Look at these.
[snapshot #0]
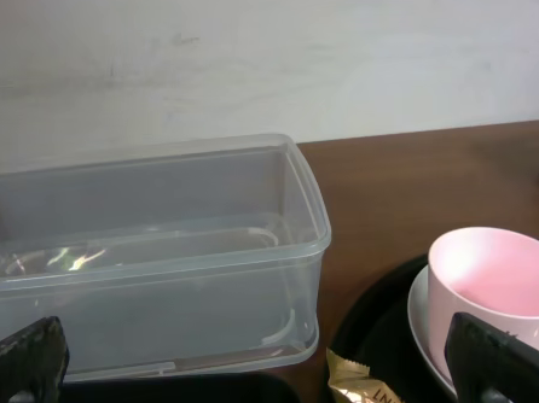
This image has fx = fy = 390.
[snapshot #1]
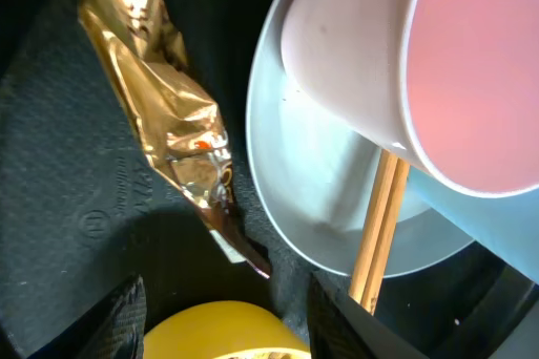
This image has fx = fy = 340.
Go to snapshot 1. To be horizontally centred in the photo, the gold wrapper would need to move right.
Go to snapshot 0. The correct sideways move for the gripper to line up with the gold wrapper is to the right.
